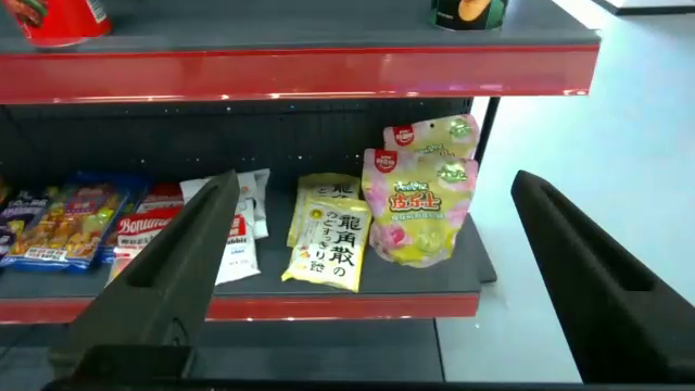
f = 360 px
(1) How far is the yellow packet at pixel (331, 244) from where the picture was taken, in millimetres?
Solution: About 639 millimetres.
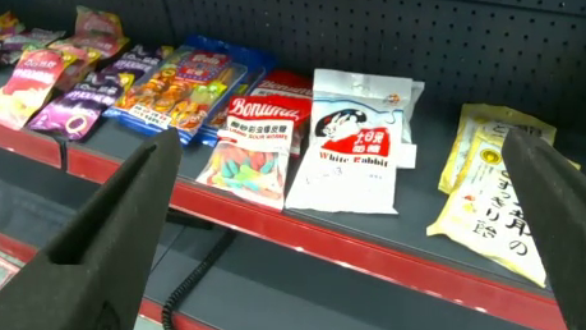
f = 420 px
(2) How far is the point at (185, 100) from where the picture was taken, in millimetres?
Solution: About 651 millimetres.
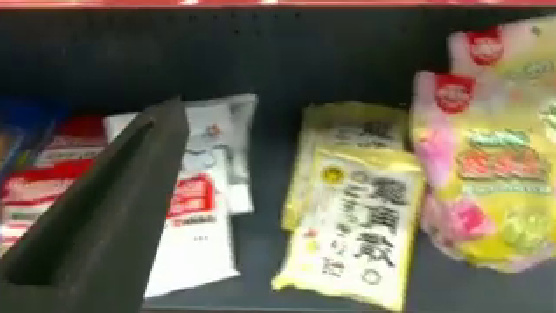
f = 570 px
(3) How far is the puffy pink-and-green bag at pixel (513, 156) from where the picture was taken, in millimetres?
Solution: About 493 millimetres.
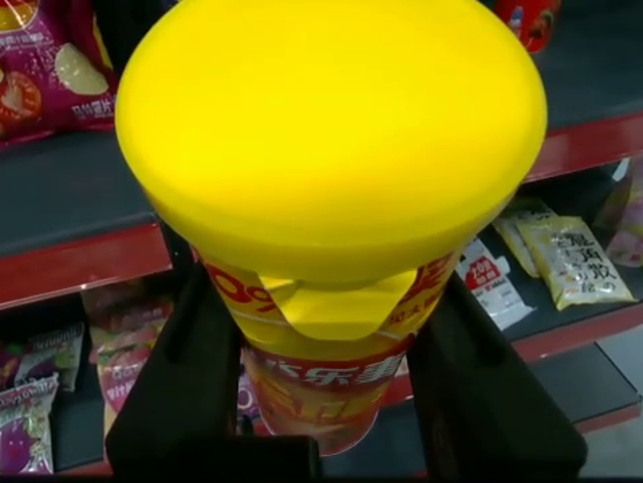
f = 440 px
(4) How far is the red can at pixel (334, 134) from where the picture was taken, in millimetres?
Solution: About 57 millimetres.
